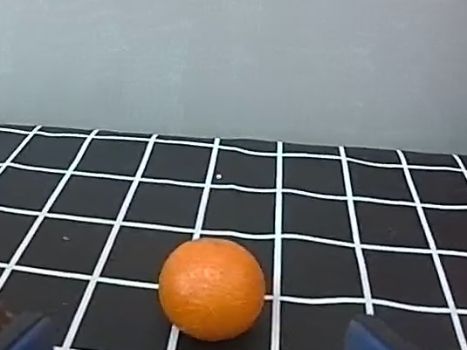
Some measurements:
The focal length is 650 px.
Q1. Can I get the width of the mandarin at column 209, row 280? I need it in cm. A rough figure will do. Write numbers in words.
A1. Four centimetres

